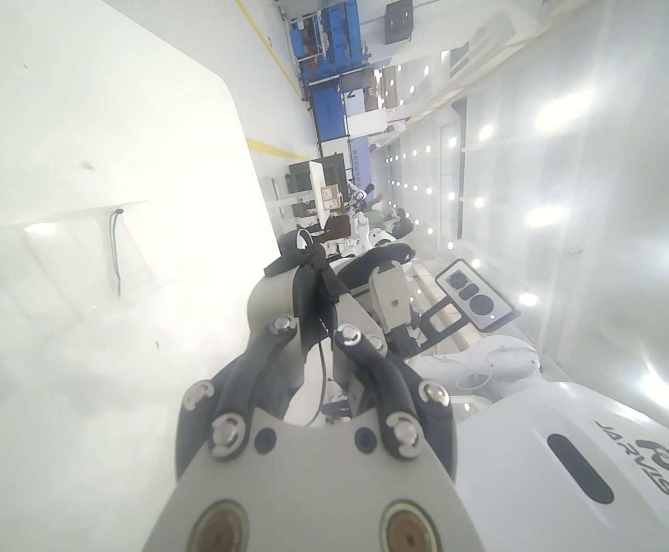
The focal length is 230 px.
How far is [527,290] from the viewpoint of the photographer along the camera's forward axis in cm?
438.9

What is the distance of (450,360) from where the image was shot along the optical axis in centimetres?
53.0

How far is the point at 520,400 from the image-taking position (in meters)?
0.376

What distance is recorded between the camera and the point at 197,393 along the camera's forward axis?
2.76 inches

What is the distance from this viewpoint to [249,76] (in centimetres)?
252.1

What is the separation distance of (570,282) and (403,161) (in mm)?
4455

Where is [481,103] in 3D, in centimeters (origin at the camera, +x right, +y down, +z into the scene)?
(325.9, -347.4, 475.3)

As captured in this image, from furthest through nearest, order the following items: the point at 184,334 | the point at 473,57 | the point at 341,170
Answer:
the point at 473,57
the point at 341,170
the point at 184,334

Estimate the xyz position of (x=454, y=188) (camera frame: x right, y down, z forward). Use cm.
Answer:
(334.7, -214.2, 585.6)

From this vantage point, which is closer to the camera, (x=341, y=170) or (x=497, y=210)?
(x=341, y=170)

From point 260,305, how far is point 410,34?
599.3 cm

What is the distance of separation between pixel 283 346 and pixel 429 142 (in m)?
7.465

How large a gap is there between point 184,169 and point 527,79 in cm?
596.7

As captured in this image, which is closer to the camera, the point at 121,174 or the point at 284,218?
the point at 121,174

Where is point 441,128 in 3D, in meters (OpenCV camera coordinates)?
(3.032, -3.684, 5.910)

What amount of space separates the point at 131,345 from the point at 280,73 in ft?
15.719

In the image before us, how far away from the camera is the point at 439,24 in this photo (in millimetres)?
4081

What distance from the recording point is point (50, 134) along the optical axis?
216 millimetres

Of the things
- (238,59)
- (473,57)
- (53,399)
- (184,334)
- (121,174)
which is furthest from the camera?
(473,57)

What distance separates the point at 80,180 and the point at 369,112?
6.980 meters

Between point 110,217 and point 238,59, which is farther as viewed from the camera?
point 238,59

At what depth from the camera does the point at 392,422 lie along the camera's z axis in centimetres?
6.1

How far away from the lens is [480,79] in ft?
15.432
